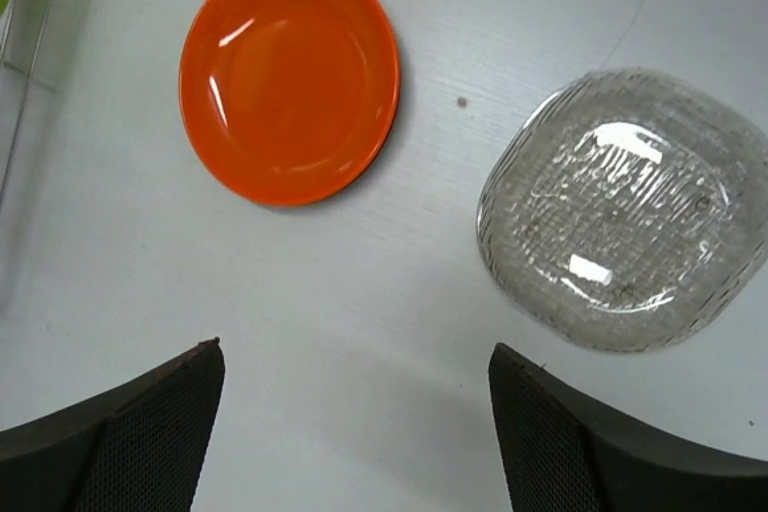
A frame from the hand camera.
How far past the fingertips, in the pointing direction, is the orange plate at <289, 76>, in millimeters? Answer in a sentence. The gripper's remaining advance to be level with the orange plate at <289, 76> is 247 mm.
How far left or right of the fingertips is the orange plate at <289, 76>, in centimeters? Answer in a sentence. Measured sideways from the fingers, the position of the orange plate at <289, 76> is 5.3 cm to the left.
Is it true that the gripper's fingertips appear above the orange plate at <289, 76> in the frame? No.
